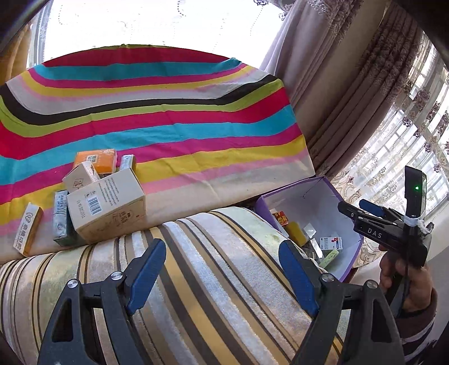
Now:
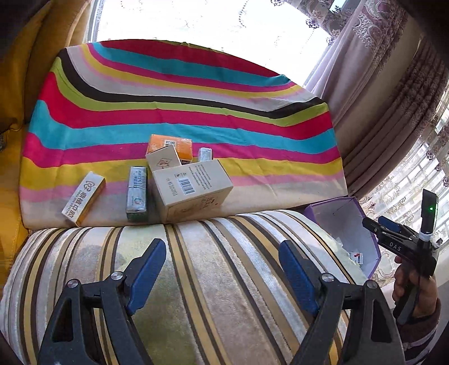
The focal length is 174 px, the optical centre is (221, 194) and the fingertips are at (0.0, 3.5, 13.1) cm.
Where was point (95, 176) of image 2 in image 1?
[33, 206]
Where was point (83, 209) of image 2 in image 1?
[27, 240]
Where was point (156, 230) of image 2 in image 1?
[76, 254]
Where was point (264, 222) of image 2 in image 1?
[179, 232]
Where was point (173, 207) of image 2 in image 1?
[85, 229]
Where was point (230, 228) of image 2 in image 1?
[137, 246]
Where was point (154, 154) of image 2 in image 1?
[69, 175]
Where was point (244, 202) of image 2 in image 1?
[173, 206]
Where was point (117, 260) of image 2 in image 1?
[42, 287]
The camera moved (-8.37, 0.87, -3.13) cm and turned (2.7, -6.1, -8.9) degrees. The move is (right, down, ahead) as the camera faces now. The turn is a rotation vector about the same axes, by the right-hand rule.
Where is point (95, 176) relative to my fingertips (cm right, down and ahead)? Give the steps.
Same point in image 1: (33, 206)
Lens distortion: too large to triangulate
Depth ~ 19.7 cm
Right of the camera ~ -17.8 cm
Down from the camera ~ -2.6 cm
From the fingertips = (right, down, depth) - fingertips = (-17.8, -2.6, 19.7) - (0.0, 3.5, 13.1) = (-17.8, -6.1, 6.6) cm
Between the fingers? no
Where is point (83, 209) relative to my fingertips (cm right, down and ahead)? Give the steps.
Same point in image 1: (27, 240)
Lens distortion: too large to triangulate
Depth ~ 16.7 cm
Right of the camera ~ -17.4 cm
Down from the camera ~ 1.9 cm
From the fingertips = (right, down, depth) - fingertips = (-17.4, 1.9, 16.7) - (0.0, 3.5, 13.1) = (-17.4, -1.6, 3.6) cm
Between the fingers? no
